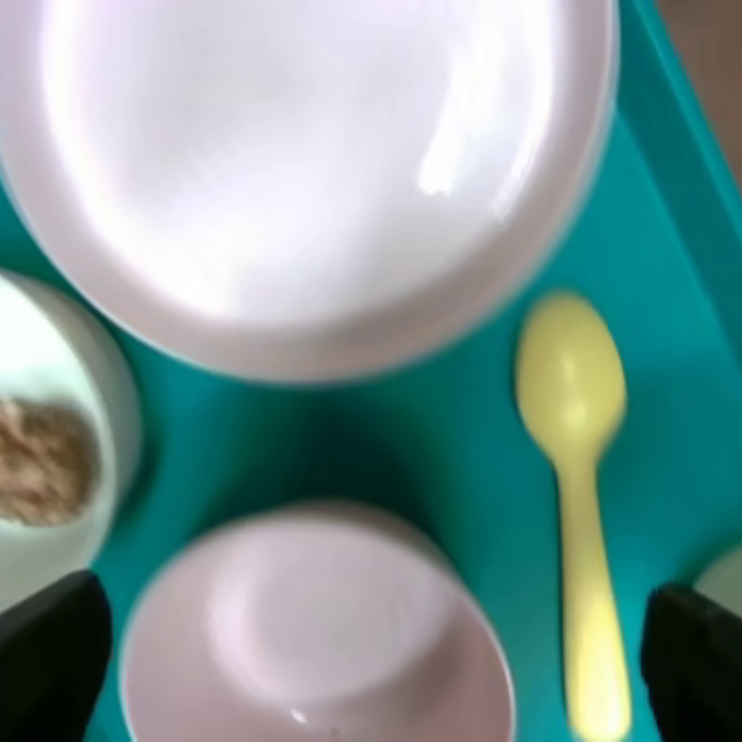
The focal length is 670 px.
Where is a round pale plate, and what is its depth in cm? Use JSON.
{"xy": [297, 165], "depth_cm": 21.2}
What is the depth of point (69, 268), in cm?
20.6
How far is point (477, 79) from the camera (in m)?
0.199
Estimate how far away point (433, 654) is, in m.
0.224
